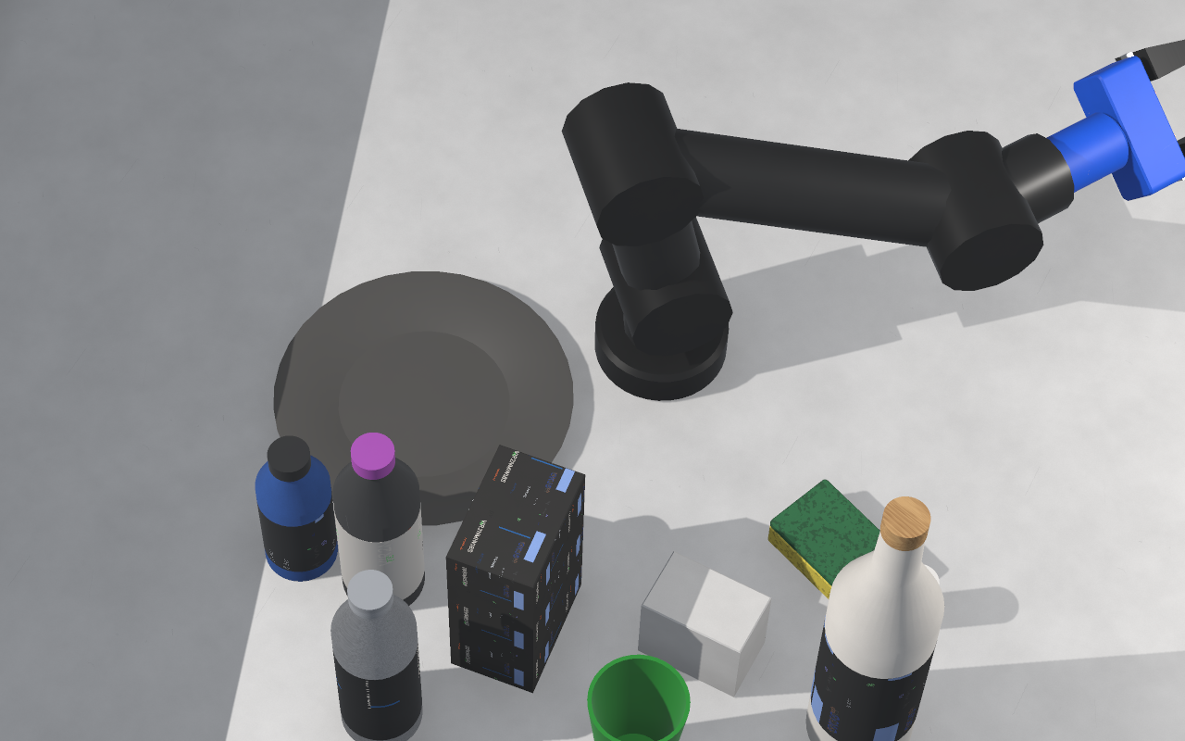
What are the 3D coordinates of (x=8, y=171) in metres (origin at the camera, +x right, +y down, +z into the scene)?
(-0.468, -0.159, 2.274)

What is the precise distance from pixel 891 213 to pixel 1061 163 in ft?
0.438

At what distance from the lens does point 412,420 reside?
2.152 meters

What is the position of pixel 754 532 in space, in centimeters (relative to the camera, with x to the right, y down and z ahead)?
(12.0, 12.0, 211.1)

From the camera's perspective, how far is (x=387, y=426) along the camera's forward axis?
2149mm

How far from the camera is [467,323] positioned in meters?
2.195

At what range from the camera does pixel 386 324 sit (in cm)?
219.4

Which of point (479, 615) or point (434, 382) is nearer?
point (479, 615)

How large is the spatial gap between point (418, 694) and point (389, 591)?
0.141m

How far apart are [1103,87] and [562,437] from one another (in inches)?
18.72

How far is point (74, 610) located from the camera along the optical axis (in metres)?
2.064

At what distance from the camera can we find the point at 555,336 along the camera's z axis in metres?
2.182

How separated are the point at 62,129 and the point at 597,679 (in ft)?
2.291

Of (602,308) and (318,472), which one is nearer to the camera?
(318,472)

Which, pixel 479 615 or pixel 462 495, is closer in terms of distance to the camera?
pixel 479 615

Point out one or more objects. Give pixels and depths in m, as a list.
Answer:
- box (516, 568): 1.907 m

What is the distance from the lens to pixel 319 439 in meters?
2.134

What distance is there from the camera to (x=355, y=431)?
214.6 centimetres
